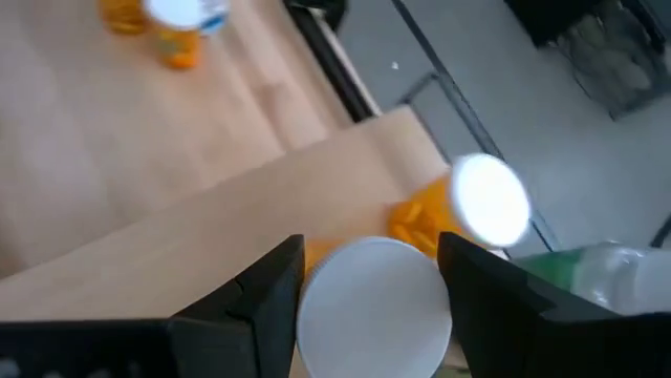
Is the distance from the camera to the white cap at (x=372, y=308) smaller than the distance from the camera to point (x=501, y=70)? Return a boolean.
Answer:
true
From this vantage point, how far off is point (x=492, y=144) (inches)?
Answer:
That's 65.7 inches.
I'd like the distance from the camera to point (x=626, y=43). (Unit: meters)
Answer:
About 2.044 meters from the camera.
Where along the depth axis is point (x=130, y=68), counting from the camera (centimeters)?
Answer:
Estimated at 31.0 centimeters.
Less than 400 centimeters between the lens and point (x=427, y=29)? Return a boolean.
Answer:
true
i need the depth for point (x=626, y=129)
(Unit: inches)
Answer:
Depth: 85.1 inches.
